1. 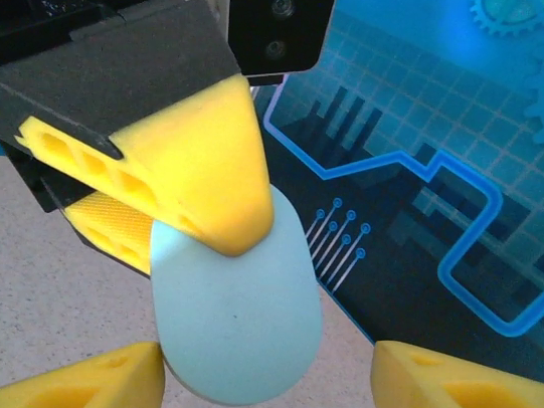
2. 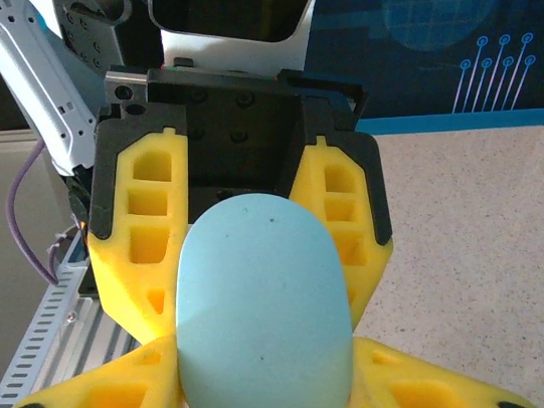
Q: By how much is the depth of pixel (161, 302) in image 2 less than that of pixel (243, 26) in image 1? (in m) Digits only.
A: 0.049
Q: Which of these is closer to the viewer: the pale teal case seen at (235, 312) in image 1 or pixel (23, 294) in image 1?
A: pale teal case seen at (235, 312) in image 1
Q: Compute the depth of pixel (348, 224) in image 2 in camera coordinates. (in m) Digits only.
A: 0.117
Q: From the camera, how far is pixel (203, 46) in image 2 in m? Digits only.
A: 0.139
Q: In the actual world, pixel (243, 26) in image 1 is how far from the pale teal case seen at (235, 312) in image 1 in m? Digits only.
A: 0.106
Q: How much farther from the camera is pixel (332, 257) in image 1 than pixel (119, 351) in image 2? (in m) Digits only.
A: 0.283
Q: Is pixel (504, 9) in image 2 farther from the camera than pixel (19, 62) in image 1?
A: yes
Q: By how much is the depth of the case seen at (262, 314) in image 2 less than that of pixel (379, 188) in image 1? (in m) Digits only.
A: 0.568
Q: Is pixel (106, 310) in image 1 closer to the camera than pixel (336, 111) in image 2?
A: no
